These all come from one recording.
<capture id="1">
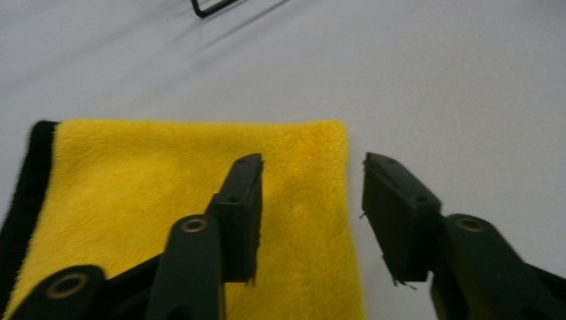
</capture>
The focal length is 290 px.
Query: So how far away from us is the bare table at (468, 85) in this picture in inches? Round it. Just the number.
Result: 7
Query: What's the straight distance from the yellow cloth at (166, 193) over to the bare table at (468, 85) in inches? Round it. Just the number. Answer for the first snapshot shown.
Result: 7
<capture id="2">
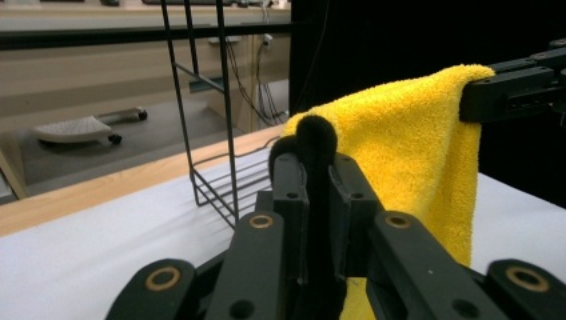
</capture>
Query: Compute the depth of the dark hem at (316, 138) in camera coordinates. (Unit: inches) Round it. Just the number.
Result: 4
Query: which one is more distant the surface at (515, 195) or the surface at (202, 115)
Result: surface at (202, 115)
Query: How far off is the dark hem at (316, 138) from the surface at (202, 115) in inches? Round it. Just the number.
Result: 82
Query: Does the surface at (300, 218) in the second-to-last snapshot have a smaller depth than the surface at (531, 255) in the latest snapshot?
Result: Yes.
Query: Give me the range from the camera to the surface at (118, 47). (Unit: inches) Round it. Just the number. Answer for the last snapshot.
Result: 47
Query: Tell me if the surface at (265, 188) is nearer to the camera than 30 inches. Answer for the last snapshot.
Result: Yes.
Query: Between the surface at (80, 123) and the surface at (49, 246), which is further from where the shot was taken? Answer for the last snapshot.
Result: surface at (80, 123)
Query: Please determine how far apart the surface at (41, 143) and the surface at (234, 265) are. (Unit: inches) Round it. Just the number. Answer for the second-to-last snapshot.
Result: 6
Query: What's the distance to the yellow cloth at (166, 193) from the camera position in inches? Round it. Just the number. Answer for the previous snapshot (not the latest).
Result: 5
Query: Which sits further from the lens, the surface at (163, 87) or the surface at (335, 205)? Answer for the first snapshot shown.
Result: surface at (163, 87)
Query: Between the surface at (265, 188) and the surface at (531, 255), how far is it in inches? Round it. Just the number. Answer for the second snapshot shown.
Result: 14
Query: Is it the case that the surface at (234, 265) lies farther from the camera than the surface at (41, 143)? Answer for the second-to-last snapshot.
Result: No.
